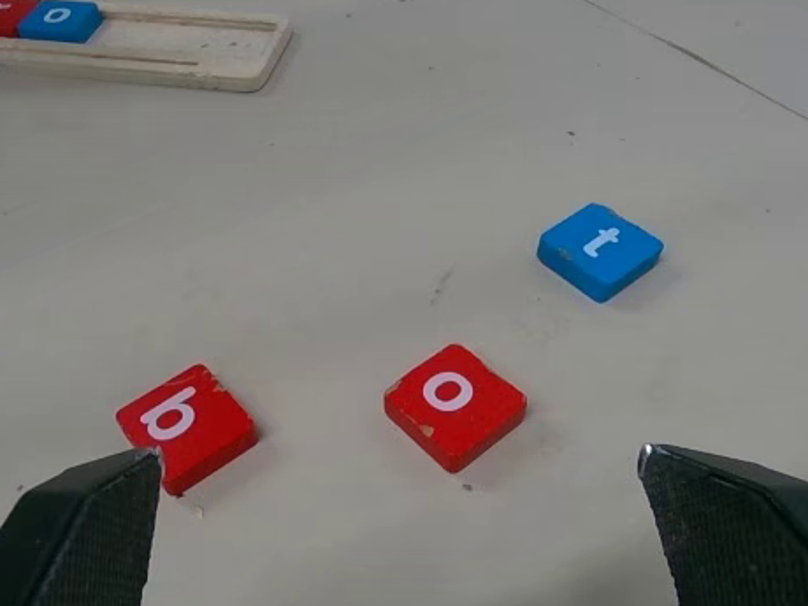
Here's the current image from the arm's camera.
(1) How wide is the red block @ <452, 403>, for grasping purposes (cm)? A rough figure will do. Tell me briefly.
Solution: 3cm or so.
